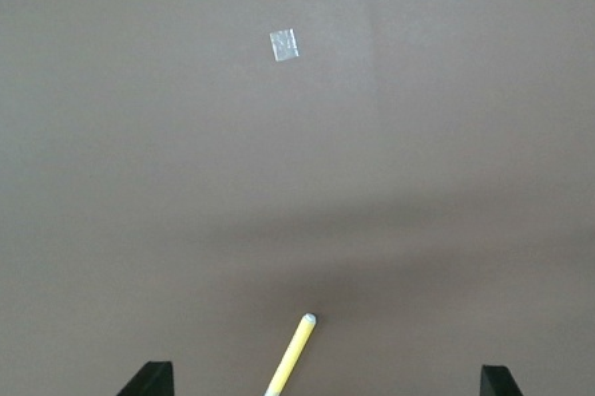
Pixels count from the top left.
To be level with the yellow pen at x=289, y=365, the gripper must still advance forty centimetres.
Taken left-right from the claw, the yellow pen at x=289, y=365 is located seven centimetres left.
